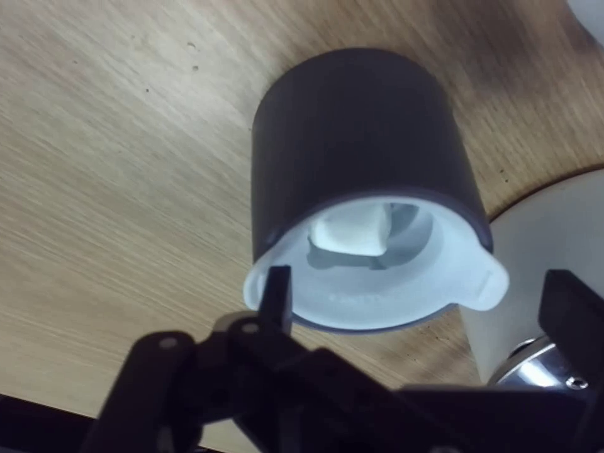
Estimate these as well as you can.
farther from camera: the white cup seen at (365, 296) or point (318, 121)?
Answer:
The white cup seen at (365, 296)
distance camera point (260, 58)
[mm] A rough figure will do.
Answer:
About 193 mm
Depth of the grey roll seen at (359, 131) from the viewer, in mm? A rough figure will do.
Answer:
About 157 mm
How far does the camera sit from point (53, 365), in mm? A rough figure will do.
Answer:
About 383 mm
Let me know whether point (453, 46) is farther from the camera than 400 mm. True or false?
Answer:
False
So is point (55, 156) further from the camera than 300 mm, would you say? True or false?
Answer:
False
